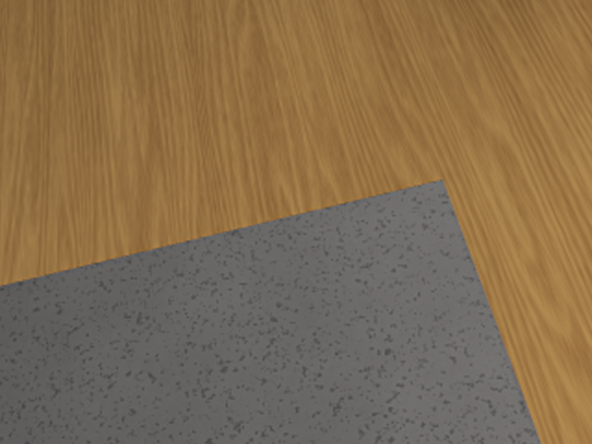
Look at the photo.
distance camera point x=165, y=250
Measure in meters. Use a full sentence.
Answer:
From the viewpoint of this photo, point x=165, y=250 is 0.400 m away.
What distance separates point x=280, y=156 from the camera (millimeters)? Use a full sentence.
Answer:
Point x=280, y=156 appears at a camera distance of 1278 mm.
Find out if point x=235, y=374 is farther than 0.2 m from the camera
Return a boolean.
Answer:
True
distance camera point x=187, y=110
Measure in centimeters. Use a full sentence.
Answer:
Point x=187, y=110 sits 137.6 cm from the camera.
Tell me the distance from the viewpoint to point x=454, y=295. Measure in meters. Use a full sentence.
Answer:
Along the camera's viewing axis, point x=454, y=295 is 0.359 m out.
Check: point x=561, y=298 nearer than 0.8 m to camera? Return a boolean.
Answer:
False
